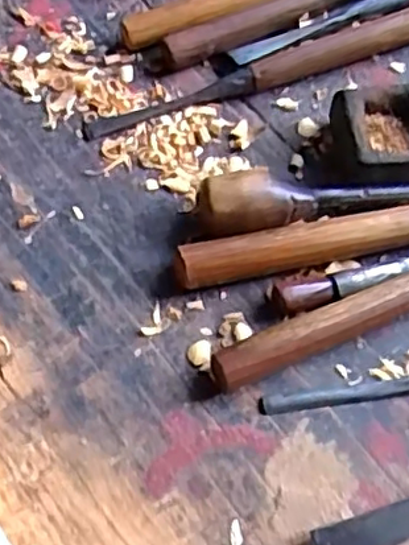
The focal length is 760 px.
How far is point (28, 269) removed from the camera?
1.105ft

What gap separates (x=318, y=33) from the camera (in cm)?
39.4

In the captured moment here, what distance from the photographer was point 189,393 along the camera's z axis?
0.318 metres

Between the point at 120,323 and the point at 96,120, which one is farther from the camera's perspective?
the point at 96,120

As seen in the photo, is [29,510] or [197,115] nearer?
[29,510]

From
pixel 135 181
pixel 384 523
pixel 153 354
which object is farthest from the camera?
pixel 135 181

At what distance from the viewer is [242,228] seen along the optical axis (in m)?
0.334

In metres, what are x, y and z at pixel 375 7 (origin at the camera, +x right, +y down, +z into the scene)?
(0.090, -0.140, 0.398)

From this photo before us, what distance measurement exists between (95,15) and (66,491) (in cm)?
24.6

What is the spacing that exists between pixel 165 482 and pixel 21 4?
0.261 meters

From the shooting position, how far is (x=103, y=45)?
394 mm

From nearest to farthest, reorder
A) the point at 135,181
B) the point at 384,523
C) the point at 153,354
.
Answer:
the point at 384,523, the point at 153,354, the point at 135,181

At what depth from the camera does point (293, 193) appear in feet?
1.107

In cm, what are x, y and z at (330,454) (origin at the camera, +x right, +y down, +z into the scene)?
(5.1, 7.3, 31.1)

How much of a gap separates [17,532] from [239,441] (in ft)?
0.304

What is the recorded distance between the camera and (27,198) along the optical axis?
352 mm

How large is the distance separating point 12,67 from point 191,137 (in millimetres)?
100

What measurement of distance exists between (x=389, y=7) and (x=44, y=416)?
0.271 metres

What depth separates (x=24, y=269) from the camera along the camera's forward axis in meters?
0.337

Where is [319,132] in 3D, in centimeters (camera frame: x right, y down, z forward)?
(5.7, -6.9, 37.3)

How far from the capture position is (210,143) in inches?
14.59

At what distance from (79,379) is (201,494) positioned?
6.8cm

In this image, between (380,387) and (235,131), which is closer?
(380,387)
